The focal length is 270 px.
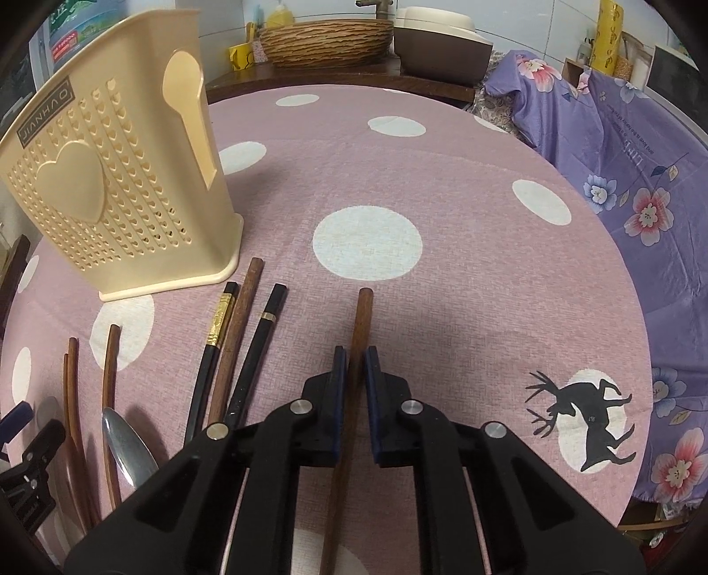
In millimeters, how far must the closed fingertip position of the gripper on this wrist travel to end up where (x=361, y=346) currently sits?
8

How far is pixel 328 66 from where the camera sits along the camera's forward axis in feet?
1.703

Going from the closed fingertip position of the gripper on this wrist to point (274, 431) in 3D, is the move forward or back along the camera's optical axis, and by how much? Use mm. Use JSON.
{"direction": "back", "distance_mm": 63}

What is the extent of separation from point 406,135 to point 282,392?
281mm

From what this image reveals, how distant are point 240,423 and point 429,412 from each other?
0.089 metres

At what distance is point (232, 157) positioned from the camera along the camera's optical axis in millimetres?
246

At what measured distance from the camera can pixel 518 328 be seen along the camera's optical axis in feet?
0.452

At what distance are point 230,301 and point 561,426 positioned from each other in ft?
0.658

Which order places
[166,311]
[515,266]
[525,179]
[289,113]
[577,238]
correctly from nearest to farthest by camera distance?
1. [166,311]
2. [515,266]
3. [577,238]
4. [525,179]
5. [289,113]

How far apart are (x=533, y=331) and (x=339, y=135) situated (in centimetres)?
26.3

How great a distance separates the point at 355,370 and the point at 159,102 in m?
0.145

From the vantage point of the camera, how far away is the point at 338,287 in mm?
154

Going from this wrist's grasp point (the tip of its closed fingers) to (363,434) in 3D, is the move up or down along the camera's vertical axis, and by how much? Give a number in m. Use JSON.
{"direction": "down", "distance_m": 0.030}

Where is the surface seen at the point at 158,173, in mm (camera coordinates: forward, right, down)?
(88, -85, -49)

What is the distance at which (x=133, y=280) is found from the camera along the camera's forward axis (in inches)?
5.50

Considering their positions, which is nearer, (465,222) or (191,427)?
(191,427)

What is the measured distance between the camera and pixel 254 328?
0.139 metres

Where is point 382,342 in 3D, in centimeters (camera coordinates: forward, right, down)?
(13.5, 1.4, 2.8)

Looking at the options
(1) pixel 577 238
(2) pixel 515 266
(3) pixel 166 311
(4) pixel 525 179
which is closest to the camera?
(3) pixel 166 311

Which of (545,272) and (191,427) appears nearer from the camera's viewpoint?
(191,427)

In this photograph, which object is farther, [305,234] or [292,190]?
[292,190]

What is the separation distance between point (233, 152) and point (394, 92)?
300 millimetres

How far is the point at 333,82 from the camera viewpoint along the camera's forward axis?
1.660 ft

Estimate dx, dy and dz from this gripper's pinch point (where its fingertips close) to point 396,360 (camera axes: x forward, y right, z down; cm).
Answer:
(0.0, 1.9, 0.0)

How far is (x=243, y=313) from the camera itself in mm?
139

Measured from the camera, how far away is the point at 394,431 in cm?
7.3

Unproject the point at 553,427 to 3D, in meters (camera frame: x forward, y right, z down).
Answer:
(0.103, 0.108, 0.076)
